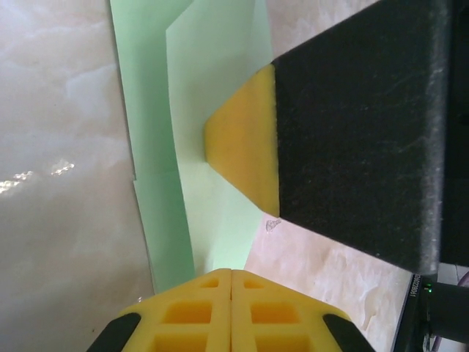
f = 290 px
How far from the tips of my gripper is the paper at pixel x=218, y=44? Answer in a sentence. From the fingertips, the distance to the paper at pixel x=218, y=44 comes to 4.0 in.
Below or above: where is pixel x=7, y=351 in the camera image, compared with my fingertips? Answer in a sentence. In the camera image, pixel x=7, y=351 is below the fingertips.
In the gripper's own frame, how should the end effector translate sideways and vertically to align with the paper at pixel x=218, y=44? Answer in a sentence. The sideways and vertical offset from the gripper's axis to the paper at pixel x=218, y=44 is 0.3 in to the left and 2.7 in up.
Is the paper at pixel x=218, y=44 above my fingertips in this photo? Yes.
